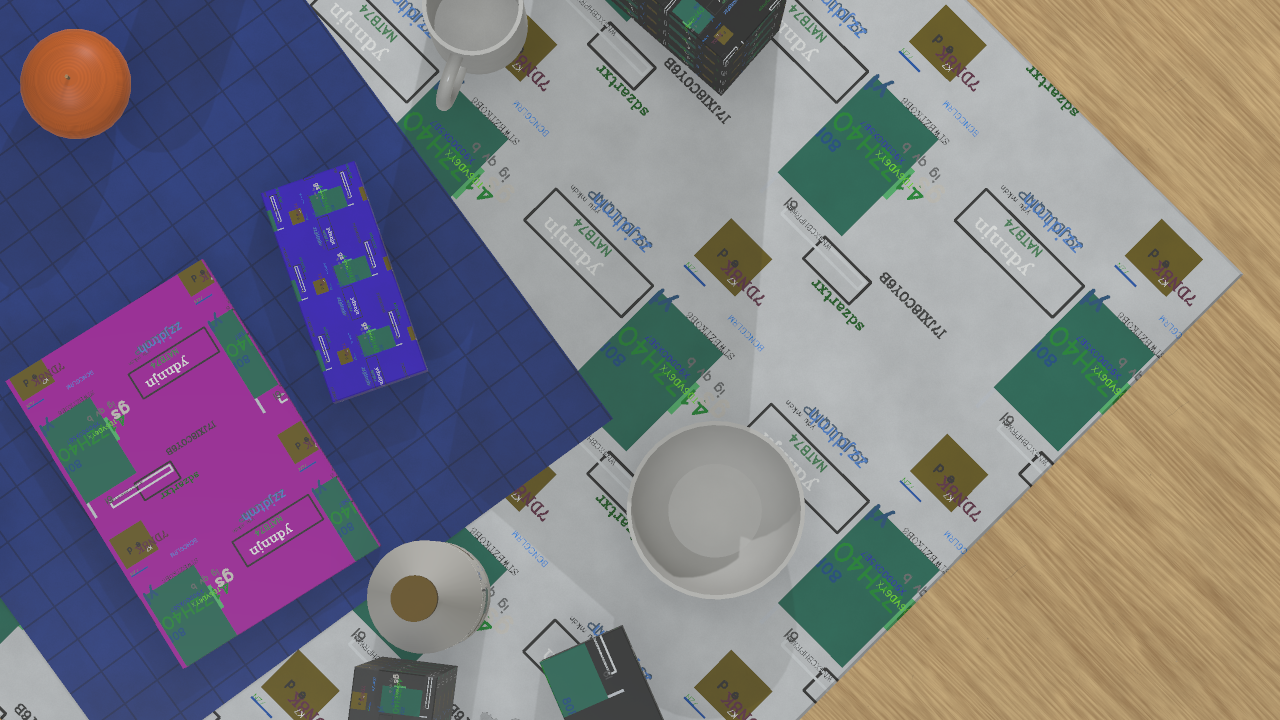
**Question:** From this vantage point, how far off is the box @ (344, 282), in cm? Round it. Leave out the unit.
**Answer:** 290

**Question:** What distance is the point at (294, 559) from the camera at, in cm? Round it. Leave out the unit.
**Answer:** 290

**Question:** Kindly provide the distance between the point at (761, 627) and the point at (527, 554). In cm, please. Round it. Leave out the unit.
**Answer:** 18

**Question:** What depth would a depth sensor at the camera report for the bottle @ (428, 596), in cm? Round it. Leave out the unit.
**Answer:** 261

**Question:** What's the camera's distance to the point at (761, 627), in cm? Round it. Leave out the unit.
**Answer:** 291

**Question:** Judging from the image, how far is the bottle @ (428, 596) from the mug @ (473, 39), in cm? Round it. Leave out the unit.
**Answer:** 50

